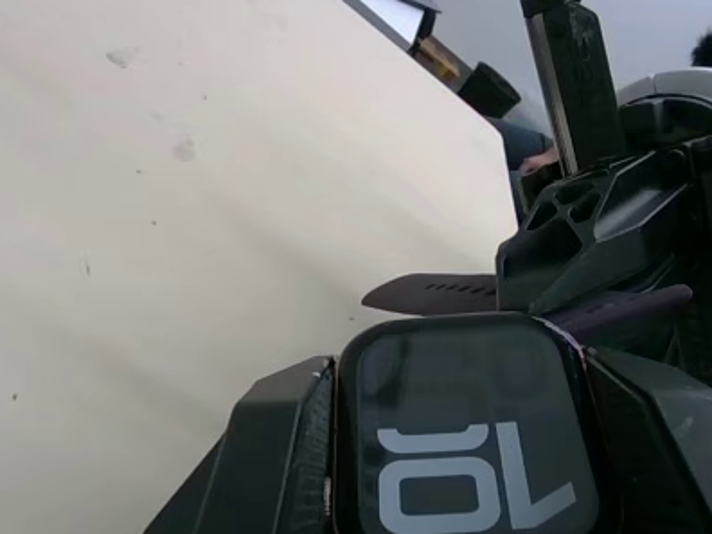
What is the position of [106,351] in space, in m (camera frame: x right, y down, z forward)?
(-0.069, 0.024, 0.199)

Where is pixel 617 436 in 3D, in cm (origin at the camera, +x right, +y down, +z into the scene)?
(3.1, 2.0, 8.0)

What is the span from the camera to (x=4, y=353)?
0.18 m

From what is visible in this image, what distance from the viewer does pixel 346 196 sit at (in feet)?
1.22

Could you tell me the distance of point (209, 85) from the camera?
1.190ft

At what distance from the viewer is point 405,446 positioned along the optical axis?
0.283 ft

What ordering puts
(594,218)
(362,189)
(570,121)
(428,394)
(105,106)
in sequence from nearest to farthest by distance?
(428,394) → (594,218) → (570,121) → (105,106) → (362,189)

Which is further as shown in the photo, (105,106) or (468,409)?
(105,106)

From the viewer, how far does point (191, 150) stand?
305mm

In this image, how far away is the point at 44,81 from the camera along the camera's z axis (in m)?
0.27

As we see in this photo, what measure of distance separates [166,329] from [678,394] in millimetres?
172

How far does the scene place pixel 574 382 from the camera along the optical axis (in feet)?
0.30

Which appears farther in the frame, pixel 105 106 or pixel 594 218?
pixel 105 106

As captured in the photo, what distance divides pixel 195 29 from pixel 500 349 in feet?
1.15

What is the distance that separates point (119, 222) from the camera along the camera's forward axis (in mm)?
242

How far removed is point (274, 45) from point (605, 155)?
341 mm

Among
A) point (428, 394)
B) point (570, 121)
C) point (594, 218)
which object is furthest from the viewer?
point (570, 121)

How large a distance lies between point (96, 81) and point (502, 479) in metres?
0.27

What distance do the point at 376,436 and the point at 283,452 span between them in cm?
1.8

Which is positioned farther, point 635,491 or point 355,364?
point 355,364

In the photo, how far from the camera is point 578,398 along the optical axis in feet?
0.29

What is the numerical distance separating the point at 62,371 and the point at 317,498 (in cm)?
12.6

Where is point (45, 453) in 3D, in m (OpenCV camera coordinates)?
(-0.072, 0.043, 0.165)
